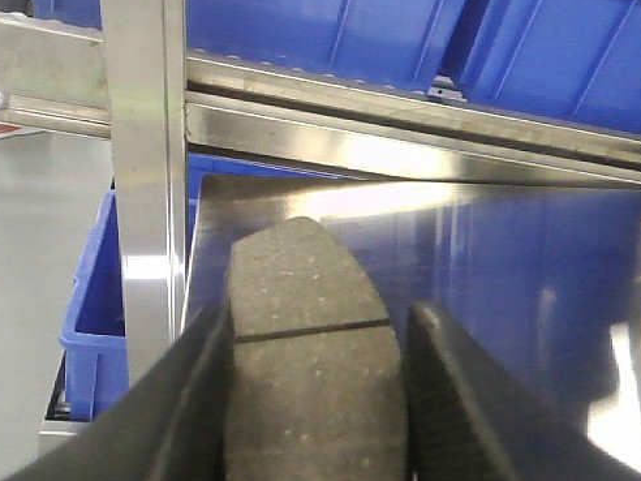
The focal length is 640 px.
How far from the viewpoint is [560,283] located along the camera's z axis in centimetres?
52.2

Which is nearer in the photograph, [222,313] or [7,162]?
[222,313]

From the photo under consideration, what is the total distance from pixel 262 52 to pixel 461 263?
1.081 ft

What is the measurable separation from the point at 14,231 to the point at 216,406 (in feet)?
6.315

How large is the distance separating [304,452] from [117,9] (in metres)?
0.487

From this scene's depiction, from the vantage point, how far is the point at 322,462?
0.099 m

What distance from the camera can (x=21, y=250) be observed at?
1.754m

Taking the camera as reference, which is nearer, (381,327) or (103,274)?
(381,327)

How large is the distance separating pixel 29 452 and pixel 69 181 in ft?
3.402

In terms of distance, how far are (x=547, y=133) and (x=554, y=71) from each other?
7.3cm

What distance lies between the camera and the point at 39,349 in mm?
1472

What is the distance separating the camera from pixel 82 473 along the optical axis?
68 millimetres

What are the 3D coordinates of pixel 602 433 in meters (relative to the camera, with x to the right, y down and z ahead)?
(0.170, 0.115, 0.401)

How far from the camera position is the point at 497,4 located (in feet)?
2.183

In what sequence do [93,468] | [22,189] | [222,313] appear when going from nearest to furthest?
[93,468] → [222,313] → [22,189]

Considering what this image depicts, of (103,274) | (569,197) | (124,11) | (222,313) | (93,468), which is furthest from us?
(103,274)

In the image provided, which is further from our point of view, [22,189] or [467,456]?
[22,189]

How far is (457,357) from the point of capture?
0.093 metres

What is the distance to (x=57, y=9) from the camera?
0.626m

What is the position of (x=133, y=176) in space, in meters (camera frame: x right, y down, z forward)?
(-0.173, -0.059, 0.592)

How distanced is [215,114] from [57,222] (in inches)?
57.55

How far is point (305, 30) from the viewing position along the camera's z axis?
680 millimetres

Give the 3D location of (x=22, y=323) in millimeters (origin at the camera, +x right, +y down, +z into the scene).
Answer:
(-694, 192, 1533)
